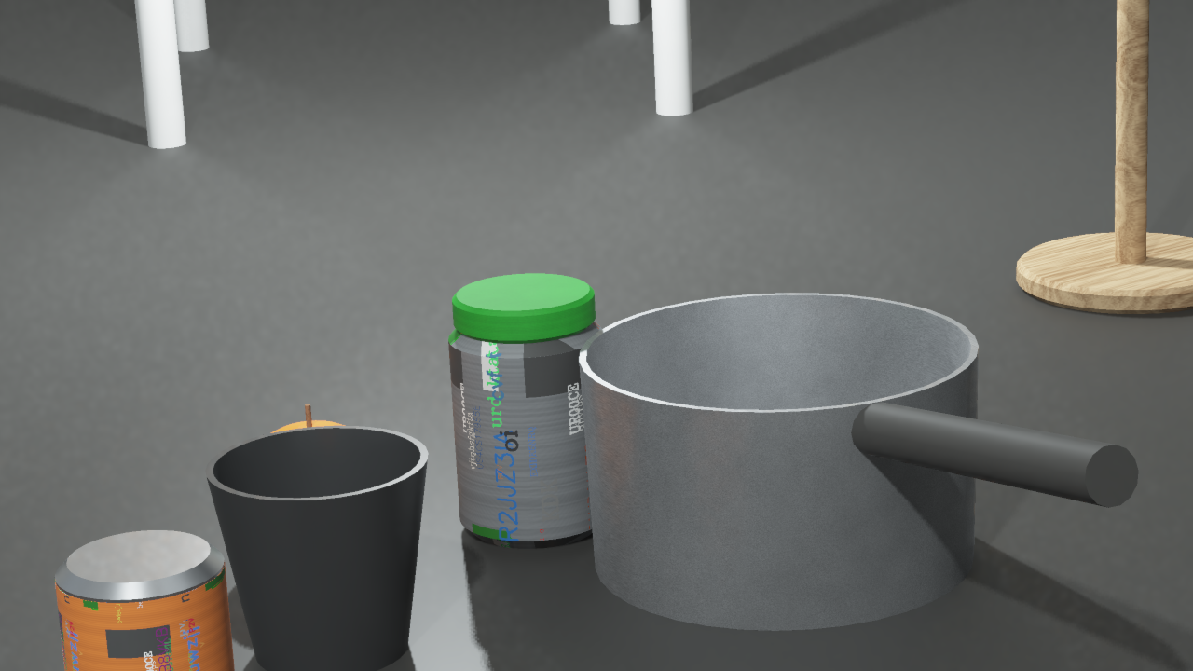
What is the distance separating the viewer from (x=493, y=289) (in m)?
1.230

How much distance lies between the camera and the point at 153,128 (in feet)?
6.689

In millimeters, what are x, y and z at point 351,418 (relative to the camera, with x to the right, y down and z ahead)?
(-125, 43, 1416)

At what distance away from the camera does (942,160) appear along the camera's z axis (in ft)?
6.210

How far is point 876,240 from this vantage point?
66.97 inches

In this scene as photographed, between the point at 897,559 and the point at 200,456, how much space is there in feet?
1.314

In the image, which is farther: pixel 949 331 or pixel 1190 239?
pixel 1190 239

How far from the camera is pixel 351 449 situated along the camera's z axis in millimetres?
1148

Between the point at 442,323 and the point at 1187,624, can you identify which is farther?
the point at 442,323

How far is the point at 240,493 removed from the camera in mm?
1076

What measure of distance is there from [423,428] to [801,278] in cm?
32.2

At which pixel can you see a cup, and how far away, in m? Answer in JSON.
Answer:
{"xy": [326, 549], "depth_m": 1.076}

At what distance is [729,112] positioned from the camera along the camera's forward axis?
6.795 ft

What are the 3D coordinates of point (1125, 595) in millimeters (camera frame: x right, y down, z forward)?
(220, 108, 1147)

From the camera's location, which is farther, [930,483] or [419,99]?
[419,99]

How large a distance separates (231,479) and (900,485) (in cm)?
27.2

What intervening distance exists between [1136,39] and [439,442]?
0.465 m

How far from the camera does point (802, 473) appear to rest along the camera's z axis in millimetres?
1107
